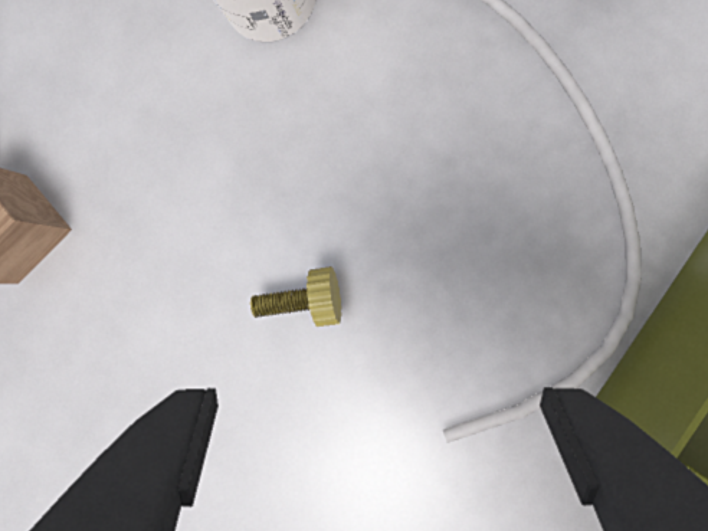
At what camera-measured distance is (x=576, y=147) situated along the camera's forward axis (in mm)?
272

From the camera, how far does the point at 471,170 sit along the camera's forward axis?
0.914 ft

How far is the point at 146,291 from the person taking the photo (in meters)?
0.300

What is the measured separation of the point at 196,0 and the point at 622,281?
27.5cm

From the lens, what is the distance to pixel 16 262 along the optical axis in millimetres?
292

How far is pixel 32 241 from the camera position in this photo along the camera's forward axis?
0.287 m

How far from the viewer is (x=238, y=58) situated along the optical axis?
0.978 feet

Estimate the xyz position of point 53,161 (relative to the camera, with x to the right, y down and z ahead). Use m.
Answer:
(-0.175, -0.060, 0.311)

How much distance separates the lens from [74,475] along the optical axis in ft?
0.987

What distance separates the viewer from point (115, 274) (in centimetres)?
30.3

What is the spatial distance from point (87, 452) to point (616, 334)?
11.05 inches

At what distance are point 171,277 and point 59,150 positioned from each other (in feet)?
0.338

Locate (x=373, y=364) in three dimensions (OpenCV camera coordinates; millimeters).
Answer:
(10, 50, 281)

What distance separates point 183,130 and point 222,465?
0.183m
